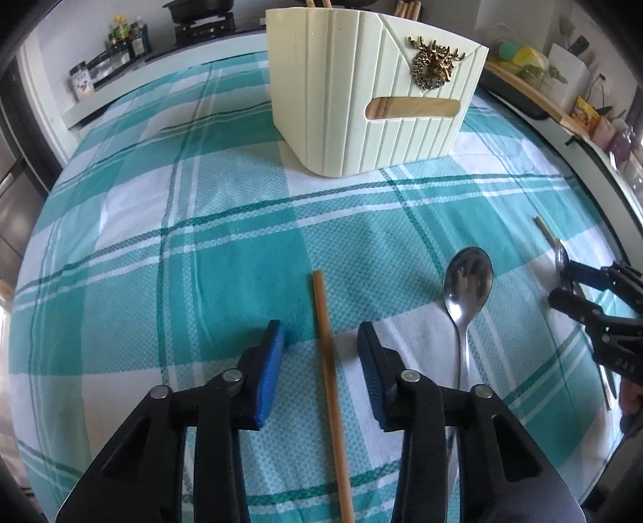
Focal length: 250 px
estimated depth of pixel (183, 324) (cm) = 12.1
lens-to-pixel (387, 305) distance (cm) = 13.1
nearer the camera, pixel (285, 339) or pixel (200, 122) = pixel (285, 339)
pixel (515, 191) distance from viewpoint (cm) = 19.1
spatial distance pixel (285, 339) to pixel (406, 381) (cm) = 6.5
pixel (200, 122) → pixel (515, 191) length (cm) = 35.3
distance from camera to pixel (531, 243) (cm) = 16.0
